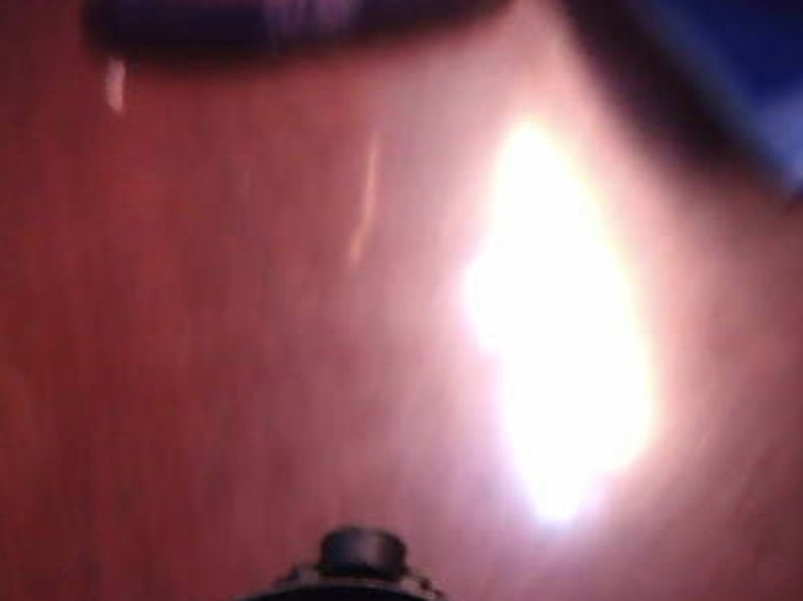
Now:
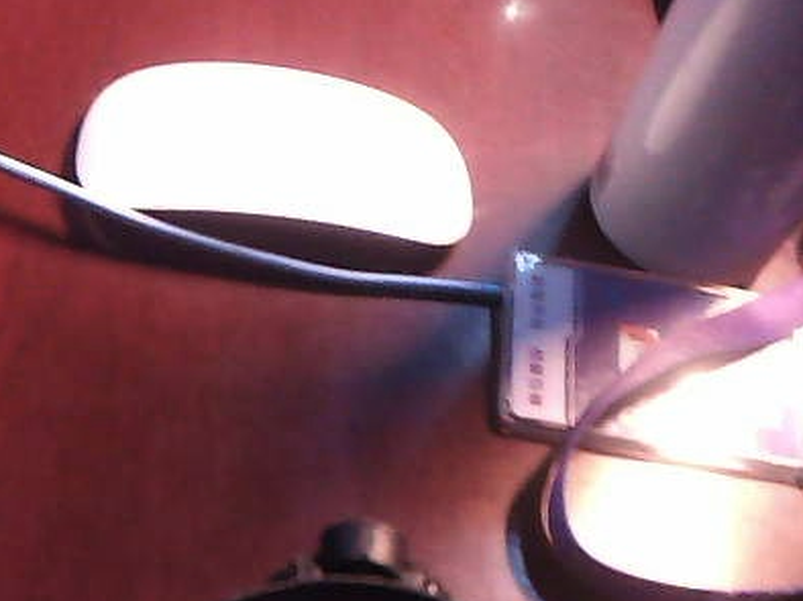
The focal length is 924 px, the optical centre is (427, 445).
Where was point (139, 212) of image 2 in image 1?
out of view
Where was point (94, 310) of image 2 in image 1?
out of view
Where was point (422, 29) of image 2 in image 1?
out of view
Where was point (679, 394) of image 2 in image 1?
out of view
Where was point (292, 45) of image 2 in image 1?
out of view
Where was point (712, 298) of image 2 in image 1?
out of view
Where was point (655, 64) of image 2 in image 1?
out of view
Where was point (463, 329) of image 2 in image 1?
out of view
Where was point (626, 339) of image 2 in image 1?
out of view
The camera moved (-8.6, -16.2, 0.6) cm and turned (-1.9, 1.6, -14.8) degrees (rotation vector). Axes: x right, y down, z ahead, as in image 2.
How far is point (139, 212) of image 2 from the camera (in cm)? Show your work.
Match in image 1: out of view, so can't triangulate
Depth by eye ~ 25.1 cm
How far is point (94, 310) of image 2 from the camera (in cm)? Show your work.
Match in image 1: out of view, so can't triangulate
Depth by eye ~ 24.1 cm
